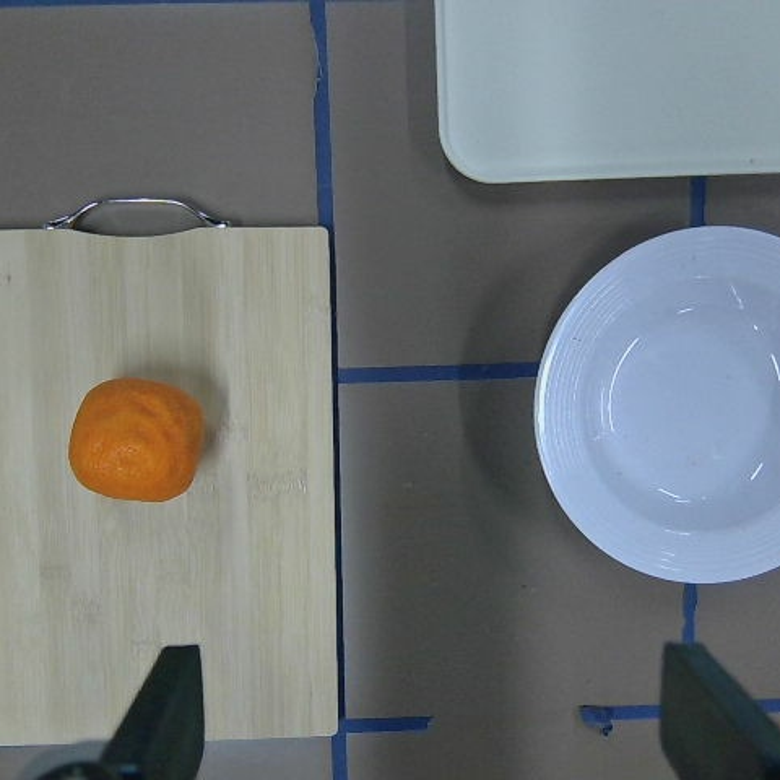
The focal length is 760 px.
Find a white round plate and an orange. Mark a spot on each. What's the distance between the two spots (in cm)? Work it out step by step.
White round plate: pixel (710, 405), depth ≈ 50.2 cm
Orange: pixel (137, 437), depth ≈ 42.4 cm
Offset in the image plane ≈ 35.5 cm
Depth offset = 50.2 - 42.4 = 7.8 cm
Distance = sqrt(offset in the image plane^2 + depth offset^2) = sqrt(35.5^2 + 7.8^2) = 36.3 cm
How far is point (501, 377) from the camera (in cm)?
50.3
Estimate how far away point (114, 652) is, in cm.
49.9
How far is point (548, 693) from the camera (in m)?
0.526
